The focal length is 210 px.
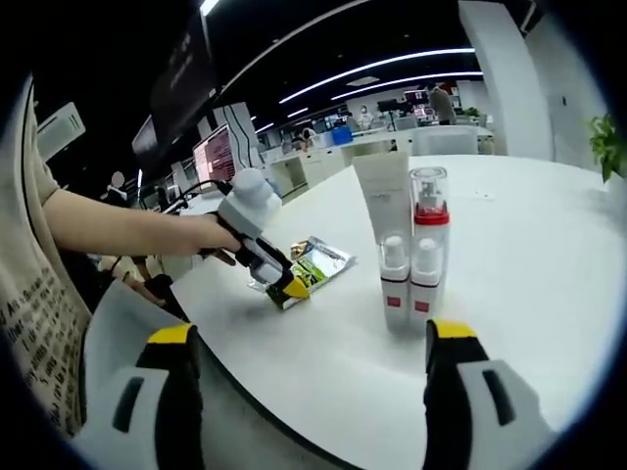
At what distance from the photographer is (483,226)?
30.2 cm

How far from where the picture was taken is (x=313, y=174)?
3.03m

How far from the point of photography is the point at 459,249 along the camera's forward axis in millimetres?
283

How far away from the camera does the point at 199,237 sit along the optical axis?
0.22 metres

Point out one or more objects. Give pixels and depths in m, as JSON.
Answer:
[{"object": "white tube", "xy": [383, 202], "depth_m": 0.204}, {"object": "red-collared pump bottle", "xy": [427, 211], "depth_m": 0.173}]

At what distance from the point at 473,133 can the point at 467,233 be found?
3.055 feet

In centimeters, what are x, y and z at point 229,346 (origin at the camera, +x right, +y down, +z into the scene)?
(-12.3, 16.9, 25.9)

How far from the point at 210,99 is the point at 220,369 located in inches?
23.34

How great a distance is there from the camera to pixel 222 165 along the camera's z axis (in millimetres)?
638

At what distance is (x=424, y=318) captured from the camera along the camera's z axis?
175 millimetres

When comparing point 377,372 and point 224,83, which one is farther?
point 224,83

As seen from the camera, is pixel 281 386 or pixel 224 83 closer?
pixel 281 386

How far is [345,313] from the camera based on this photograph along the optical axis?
261 millimetres

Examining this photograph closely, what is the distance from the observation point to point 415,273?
16.1 centimetres

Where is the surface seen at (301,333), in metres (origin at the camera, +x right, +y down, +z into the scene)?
(-0.014, 0.133, 0.252)

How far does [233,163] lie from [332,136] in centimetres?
255.8

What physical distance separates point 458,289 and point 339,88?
18.785 ft

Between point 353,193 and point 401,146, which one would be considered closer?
point 353,193
